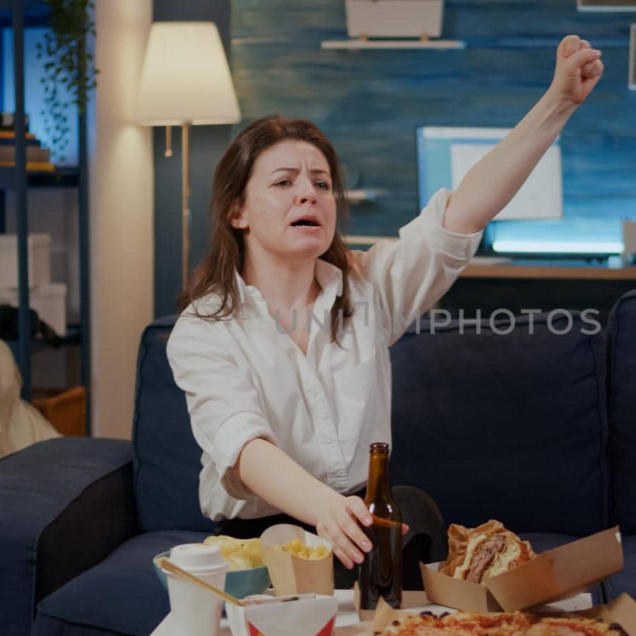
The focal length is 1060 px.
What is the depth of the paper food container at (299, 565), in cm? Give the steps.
Edges: (263, 559), (333, 559)
Physical size ~ 7.7 cm
Size in the image = 333 - 263 = 70 px
Depth = focal length * physical size / size in the image = 1060 * 7.7 / 70 = 116.6 cm
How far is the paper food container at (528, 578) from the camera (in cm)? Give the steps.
Edges: (426, 596), (623, 558)
Physical size ~ 22.1 cm
Size in the image = sqrt((623 - 426)**2 + (596 - 558)**2) = 201 px
Depth = focal length * physical size / size in the image = 1060 * 22.1 / 201 = 116.5 cm
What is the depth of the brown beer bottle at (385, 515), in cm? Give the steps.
Edges: (378, 442), (375, 609)
Physical size ~ 19.4 cm
Size in the image = sqrt((378 - 375)**2 + (609 - 442)**2) = 167 px
Depth = focal length * physical size / size in the image = 1060 * 19.4 / 167 = 123.1 cm
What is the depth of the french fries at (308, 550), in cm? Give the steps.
Edges: (280, 547), (330, 554)
Physical size ~ 5.7 cm
Size in the image = sqrt((330 - 280)**2 + (554 - 547)**2) = 50 px
Depth = focal length * physical size / size in the image = 1060 * 5.7 / 50 = 120.8 cm
